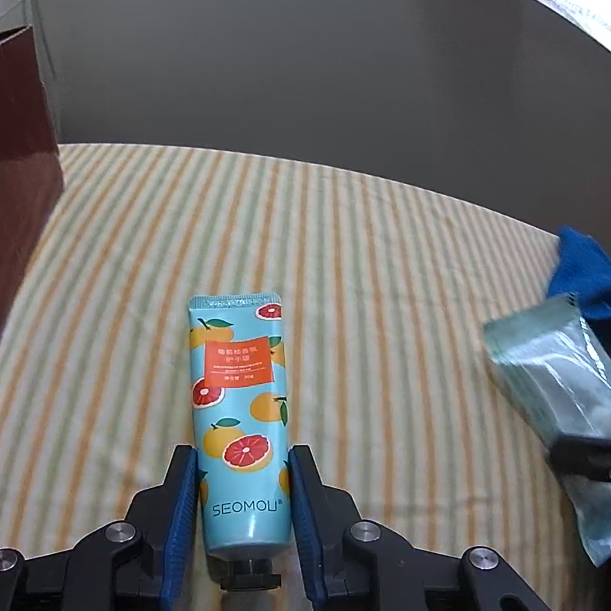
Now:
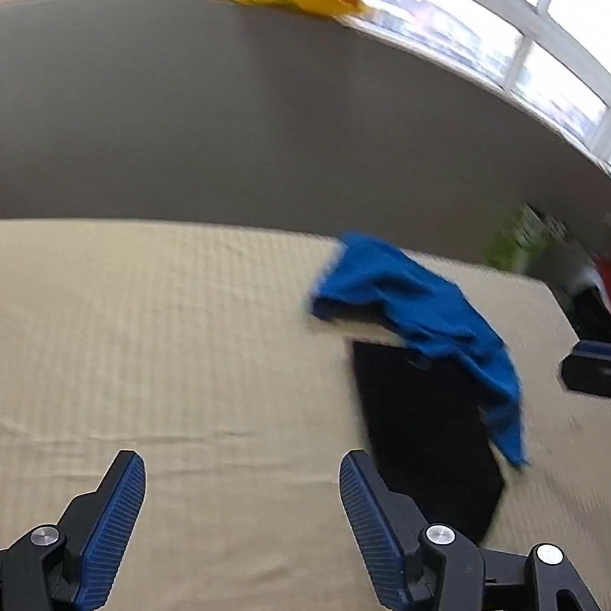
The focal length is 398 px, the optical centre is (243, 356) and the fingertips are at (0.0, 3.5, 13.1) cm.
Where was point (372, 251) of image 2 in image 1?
[594, 254]
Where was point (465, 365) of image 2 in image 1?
out of view
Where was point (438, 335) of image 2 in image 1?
out of view
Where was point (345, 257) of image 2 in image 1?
[565, 255]
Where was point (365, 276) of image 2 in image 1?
[601, 287]
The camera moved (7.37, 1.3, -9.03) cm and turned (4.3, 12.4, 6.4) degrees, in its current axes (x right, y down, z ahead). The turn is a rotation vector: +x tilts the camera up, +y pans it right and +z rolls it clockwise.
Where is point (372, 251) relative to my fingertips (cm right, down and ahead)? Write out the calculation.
In image 1: (594, 254)
Lens distortion: too large to triangulate
Depth by eye ≈ 33.4 cm
Right of the camera ≈ 11.6 cm
Down from the camera ≈ -9.5 cm
From the fingertips = (right, down, depth) - fingertips = (11.6, -9.5, 33.4) - (0.0, 3.5, 13.1) = (11.6, -13.0, 20.3) cm
Would closing now pinch that exact spot? no
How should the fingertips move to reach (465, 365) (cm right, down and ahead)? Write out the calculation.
In image 1: out of view, so can't triangulate
Depth by eye ≈ 27.1 cm
Right of the camera ≈ 17.1 cm
Down from the camera ≈ 0.7 cm
From the fingertips = (right, down, depth) - fingertips = (17.1, 0.7, 27.1) - (0.0, 3.5, 13.1) = (17.1, -2.8, 14.0) cm
Would closing now pinch that exact spot? no
